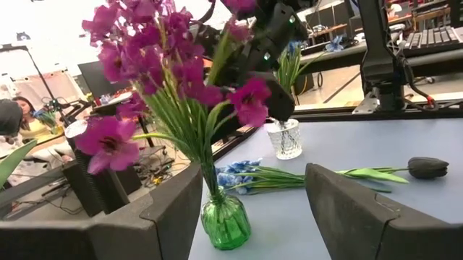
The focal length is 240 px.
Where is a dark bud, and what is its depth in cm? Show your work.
Location: (427, 168)
Edge pixels: (428, 157), (428, 178)
Size in pixels = 178 - 157 = 21 px
True size ≈ 3.1 cm
Depth = focal length * true size / size in pixels = 240 * 3.1 / 21 = 35.4 cm
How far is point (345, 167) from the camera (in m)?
0.44
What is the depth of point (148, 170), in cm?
312.8
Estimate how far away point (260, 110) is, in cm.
20.5
